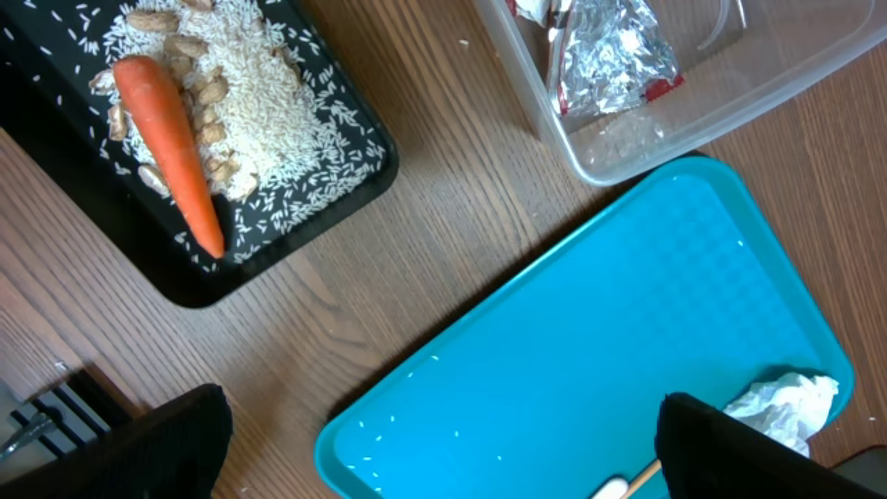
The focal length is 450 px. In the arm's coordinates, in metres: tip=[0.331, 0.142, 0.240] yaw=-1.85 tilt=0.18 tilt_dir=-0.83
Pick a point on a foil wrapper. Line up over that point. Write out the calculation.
Foil wrapper: at (614, 61)
Going straight down, the gripper lands at: (413, 194)
Offset right in the picture ≈ 0.127 m
Offset up in the picture ≈ 0.090 m
Picture right, in the arm's axes = (cos(yaw), sin(yaw)) = (cos(-1.85), sin(-1.85)) = (-0.276, -0.961)
Picture up, in the arm's axes = (-sin(yaw), cos(yaw)) = (0.961, -0.276)
Move = offset right * picture right + offset up * picture up = 0.127 * (-0.276, -0.961) + 0.090 * (0.961, -0.276) = (0.051, -0.147) m
Goal = tip + move = (0.331, 0.142) + (0.051, -0.147) = (0.382, -0.005) m
Distance to move = sqrt(0.051^2 + (-0.147)^2) = 0.156 m
Lined up to begin with (within 0.02 m)? 0.156 >= 0.02, so no
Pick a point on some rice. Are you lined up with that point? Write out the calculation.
Rice: at (279, 139)
Going straight down, the gripper lands at: (413, 194)
Offset right in the picture ≈ -0.090 m
Offset up in the picture ≈ 0.040 m
Picture right, in the arm's axes = (cos(yaw), sin(yaw)) = (cos(-1.85), sin(-1.85)) = (-0.276, -0.961)
Picture up, in the arm's axes = (-sin(yaw), cos(yaw)) = (0.961, -0.276)
Move = offset right * picture right + offset up * picture up = -0.090 * (-0.276, -0.961) + 0.040 * (0.961, -0.276) = (0.063, 0.075) m
Goal = tip + move = (0.331, 0.142) + (0.063, 0.075) = (0.394, 0.217) m
Distance to move = sqrt(0.063^2 + 0.075^2) = 0.098 m
Lined up (within 0.02 m)? 0.098 >= 0.02, so no
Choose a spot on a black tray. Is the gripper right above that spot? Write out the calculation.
Black tray: at (143, 223)
Going straight down, the gripper lands at: (413, 194)
Offset right in the picture ≈ -0.189 m
Offset up in the picture ≈ -0.018 m
Picture right, in the arm's axes = (cos(yaw), sin(yaw)) = (cos(-1.85), sin(-1.85)) = (-0.276, -0.961)
Picture up, in the arm's axes = (-sin(yaw), cos(yaw)) = (0.961, -0.276)
Move = offset right * picture right + offset up * picture up = -0.189 * (-0.276, -0.961) + (-0.018) * (0.961, -0.276) = (0.035, 0.187) m
Goal = tip + move = (0.331, 0.142) + (0.035, 0.187) = (0.366, 0.329) m
Distance to move = sqrt(0.035^2 + 0.187^2) = 0.190 m
Lined up (within 0.02 m)? 0.190 >= 0.02, so no
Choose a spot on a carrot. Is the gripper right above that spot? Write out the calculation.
Carrot: at (146, 85)
Going straight down, the gripper lands at: (413, 194)
Offset right in the picture ≈ -0.155 m
Offset up in the picture ≈ 0.073 m
Picture right, in the arm's axes = (cos(yaw), sin(yaw)) = (cos(-1.85), sin(-1.85)) = (-0.276, -0.961)
Picture up, in the arm's axes = (-sin(yaw), cos(yaw)) = (0.961, -0.276)
Move = offset right * picture right + offset up * picture up = -0.155 * (-0.276, -0.961) + 0.073 * (0.961, -0.276) = (0.113, 0.129) m
Goal = tip + move = (0.331, 0.142) + (0.113, 0.129) = (0.444, 0.271) m
Distance to move = sqrt(0.113^2 + 0.129^2) = 0.171 m
Lined up (within 0.02 m)? 0.171 >= 0.02, so no
